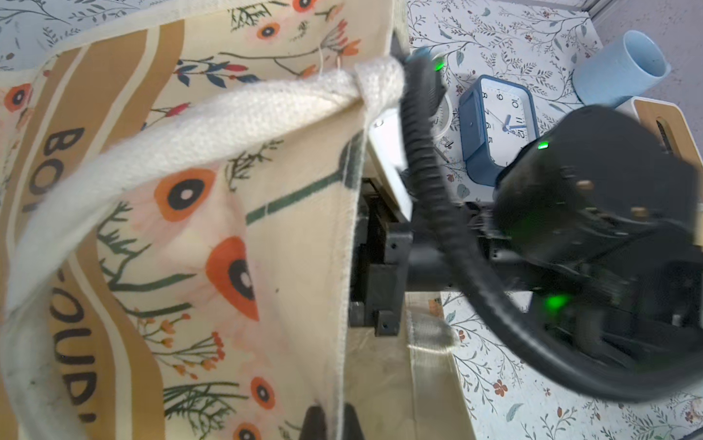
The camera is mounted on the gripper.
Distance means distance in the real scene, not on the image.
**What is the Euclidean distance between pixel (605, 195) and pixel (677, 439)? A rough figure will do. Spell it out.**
Fifty-four centimetres

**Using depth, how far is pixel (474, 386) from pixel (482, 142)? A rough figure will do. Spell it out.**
Twenty-eight centimetres

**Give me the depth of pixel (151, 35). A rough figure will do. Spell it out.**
Twenty centimetres

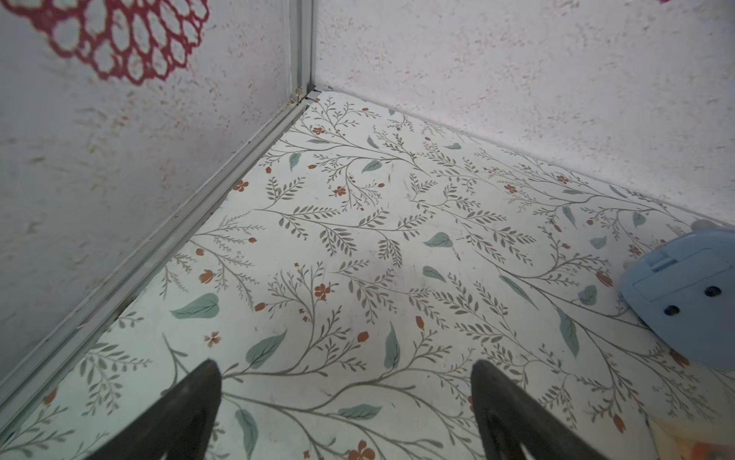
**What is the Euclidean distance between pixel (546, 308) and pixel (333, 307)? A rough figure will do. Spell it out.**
Nineteen centimetres

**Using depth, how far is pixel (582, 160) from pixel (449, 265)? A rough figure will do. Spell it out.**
Twenty-nine centimetres

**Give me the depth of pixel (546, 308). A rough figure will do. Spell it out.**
Twenty-three centimetres

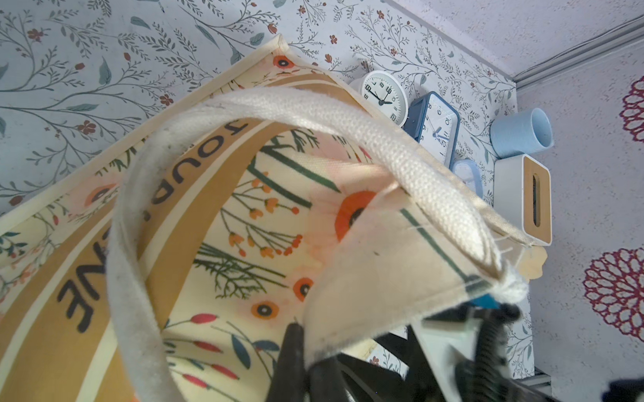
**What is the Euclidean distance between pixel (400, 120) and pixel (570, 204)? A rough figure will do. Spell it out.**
Fifty-seven centimetres

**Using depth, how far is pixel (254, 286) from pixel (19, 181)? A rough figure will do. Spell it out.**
Thirty centimetres

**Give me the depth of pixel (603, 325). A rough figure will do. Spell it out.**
Sixty-one centimetres

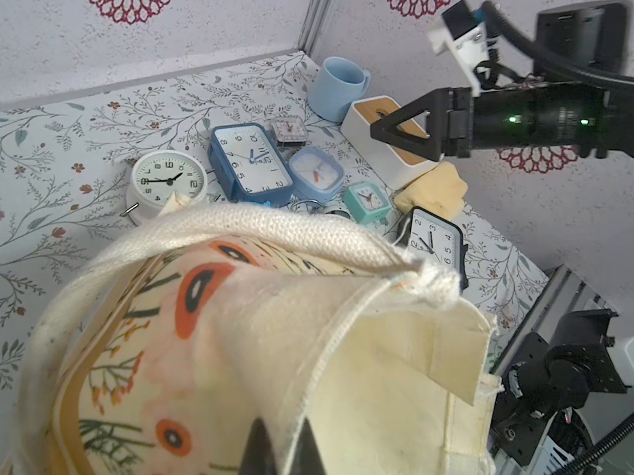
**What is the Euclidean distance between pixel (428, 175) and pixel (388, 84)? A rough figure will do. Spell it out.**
Twenty-six centimetres

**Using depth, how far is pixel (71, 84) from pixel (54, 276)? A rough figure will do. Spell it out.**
Thirty-four centimetres

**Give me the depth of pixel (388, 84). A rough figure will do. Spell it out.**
Eighty-seven centimetres

